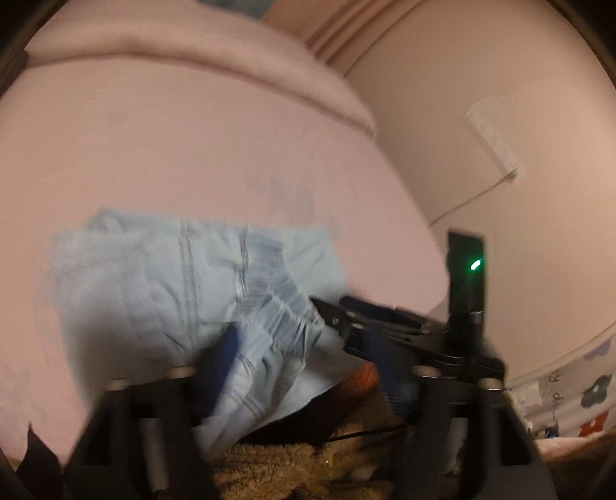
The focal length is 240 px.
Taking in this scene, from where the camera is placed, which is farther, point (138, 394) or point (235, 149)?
point (235, 149)

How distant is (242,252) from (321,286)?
10.4cm

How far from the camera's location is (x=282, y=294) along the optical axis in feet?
0.725

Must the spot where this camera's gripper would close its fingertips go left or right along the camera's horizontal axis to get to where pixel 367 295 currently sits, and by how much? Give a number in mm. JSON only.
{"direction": "right", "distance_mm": 88}

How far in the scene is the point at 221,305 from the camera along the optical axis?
0.628ft

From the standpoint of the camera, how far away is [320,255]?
303 millimetres

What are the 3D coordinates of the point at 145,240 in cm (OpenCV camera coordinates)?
(-13.7, -2.0, 16.8)

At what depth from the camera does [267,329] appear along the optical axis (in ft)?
0.663

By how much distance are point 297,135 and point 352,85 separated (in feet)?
3.781

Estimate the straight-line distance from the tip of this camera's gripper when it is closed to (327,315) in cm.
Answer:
8.6

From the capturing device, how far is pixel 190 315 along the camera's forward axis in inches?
6.71

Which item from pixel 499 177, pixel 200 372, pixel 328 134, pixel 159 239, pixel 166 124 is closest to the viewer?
pixel 200 372

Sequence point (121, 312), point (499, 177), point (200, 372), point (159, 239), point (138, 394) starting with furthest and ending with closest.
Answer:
1. point (499, 177)
2. point (159, 239)
3. point (121, 312)
4. point (200, 372)
5. point (138, 394)

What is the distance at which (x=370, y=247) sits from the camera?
0.398m

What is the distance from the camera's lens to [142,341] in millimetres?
138

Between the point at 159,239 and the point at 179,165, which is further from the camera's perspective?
the point at 179,165

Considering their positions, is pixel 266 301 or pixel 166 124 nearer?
pixel 266 301

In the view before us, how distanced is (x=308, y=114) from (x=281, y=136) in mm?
230

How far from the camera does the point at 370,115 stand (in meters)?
0.789

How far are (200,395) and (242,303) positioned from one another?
0.136m

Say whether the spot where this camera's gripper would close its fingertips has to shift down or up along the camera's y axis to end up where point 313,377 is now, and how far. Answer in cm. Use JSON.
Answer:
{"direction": "down", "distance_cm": 7.9}

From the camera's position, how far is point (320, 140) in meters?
0.514

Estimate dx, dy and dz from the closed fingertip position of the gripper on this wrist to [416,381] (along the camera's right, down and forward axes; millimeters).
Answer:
(41, 9, -56)

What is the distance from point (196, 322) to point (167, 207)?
125mm

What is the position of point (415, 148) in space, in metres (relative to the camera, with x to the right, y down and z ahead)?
(0.532, -0.564, 0.981)

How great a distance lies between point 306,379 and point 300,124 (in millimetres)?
528

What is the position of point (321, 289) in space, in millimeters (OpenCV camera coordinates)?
(17, 30, 277)
